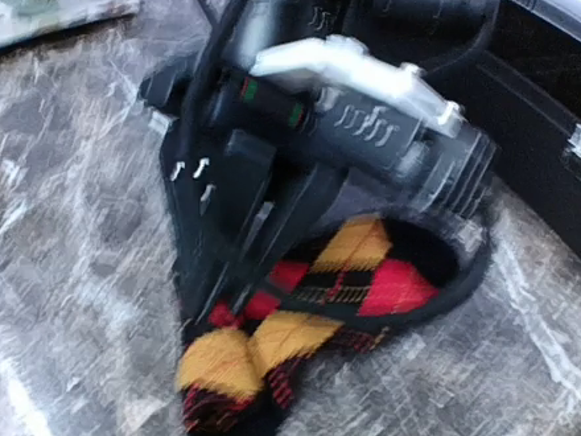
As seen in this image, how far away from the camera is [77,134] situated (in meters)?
0.305

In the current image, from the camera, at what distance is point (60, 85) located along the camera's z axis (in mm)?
355

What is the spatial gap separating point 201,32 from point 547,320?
40.4cm

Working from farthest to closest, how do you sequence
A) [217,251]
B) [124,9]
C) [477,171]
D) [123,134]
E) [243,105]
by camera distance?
1. [124,9]
2. [123,134]
3. [217,251]
4. [243,105]
5. [477,171]

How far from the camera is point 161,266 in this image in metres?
0.230

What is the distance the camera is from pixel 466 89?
303 millimetres

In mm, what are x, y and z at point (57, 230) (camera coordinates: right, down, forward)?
(-136, 5, 241)

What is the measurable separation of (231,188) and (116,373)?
10.0cm

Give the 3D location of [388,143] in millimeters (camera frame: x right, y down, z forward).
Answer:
(27, -21, 122)

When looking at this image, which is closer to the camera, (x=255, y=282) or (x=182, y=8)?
(x=255, y=282)

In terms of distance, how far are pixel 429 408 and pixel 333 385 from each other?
0.153ft

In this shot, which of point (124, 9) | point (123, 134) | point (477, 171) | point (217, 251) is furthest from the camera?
point (124, 9)

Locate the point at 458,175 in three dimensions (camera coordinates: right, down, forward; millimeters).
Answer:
(46, -12, 118)

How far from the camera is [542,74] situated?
0.355 metres

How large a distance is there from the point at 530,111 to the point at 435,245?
0.115m

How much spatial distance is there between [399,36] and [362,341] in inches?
5.74

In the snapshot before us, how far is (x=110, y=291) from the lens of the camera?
21.6 cm

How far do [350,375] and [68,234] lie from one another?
0.570ft

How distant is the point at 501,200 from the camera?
294mm

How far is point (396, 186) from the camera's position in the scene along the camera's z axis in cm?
12.4

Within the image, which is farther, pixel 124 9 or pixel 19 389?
pixel 124 9

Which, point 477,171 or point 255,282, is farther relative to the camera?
point 255,282

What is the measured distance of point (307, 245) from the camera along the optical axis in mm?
235
